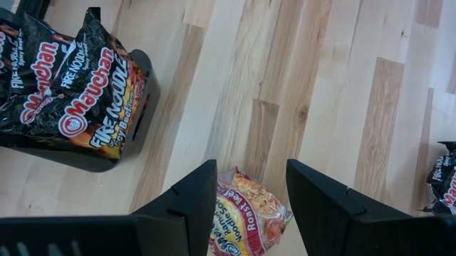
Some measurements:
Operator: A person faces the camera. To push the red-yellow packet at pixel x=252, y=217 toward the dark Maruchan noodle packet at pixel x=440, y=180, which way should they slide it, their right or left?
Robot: left
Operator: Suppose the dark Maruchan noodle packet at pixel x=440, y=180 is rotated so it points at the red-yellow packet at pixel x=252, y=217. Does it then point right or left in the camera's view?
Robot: left
